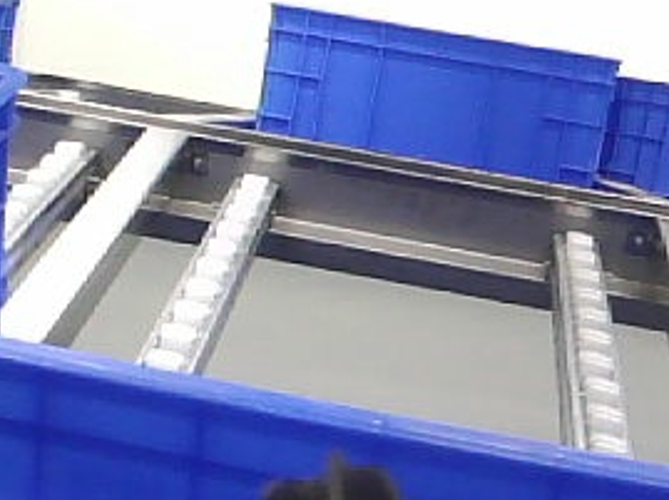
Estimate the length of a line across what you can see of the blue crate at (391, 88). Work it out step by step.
Physical size ≈ 42.4 cm
Edges: (267, 68), (603, 124)
Size in pixels = √((603 - 267)² + (124 - 68)²) = 341 px
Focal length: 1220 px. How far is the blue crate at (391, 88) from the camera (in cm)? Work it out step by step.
Depth = focal length · physical size / size in pixels = 1220 · 42.4 / 341 = 151.7 cm
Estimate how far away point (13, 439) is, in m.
0.496
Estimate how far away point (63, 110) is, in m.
1.183
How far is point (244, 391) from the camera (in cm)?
48.4
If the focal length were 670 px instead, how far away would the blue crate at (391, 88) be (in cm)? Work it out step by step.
Depth = focal length · physical size / size in pixels = 670 · 42.4 / 341 = 83.3 cm
